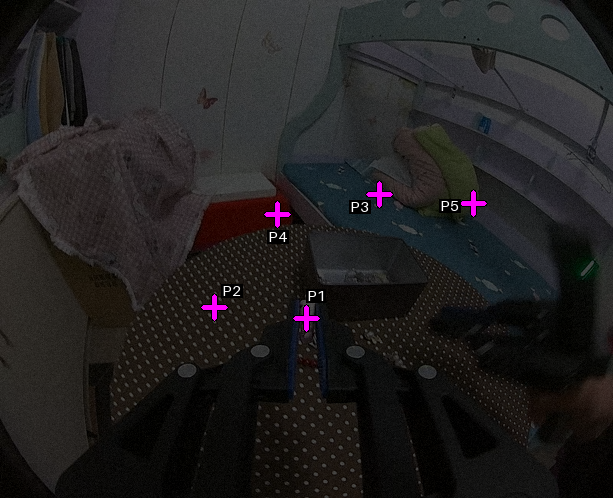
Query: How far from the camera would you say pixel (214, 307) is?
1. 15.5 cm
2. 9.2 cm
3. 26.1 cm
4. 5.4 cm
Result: 3.
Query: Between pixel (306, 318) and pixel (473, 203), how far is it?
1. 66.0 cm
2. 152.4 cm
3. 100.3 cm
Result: 2.
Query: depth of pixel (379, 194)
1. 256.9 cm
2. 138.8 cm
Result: 2.
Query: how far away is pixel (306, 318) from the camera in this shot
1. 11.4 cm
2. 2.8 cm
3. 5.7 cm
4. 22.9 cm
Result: 1.
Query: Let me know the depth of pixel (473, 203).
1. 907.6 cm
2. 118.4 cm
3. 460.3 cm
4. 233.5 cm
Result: 2.
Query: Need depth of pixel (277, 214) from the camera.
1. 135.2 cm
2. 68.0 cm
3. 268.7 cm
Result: 1.
